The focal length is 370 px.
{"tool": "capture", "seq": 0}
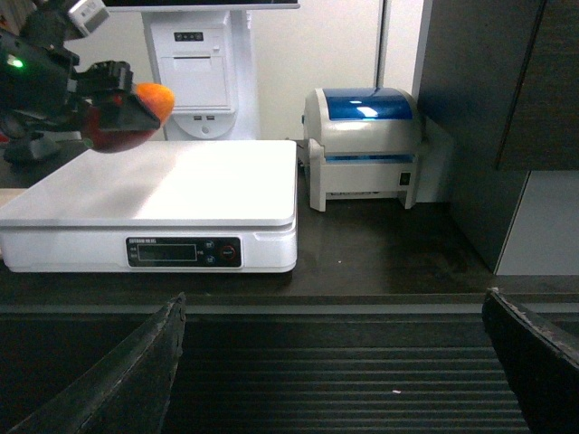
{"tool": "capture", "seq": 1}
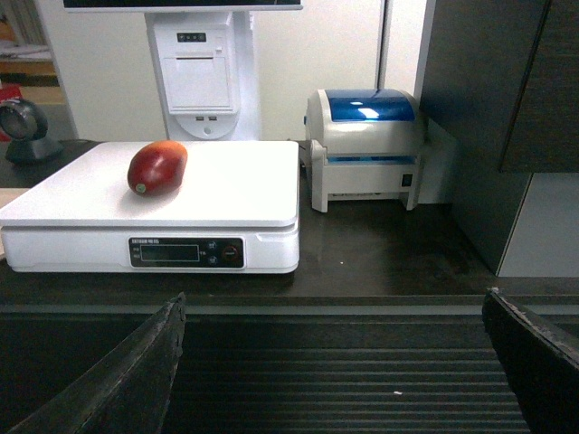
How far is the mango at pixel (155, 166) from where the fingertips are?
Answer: Distance from the fingertips to the mango at pixel (155, 166): 369 millimetres.
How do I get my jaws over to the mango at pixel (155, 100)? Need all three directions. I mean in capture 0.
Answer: Your fingertips get to the mango at pixel (155, 100) if you move the hand 144 millimetres to the left, 0 millimetres up and 275 millimetres forward.
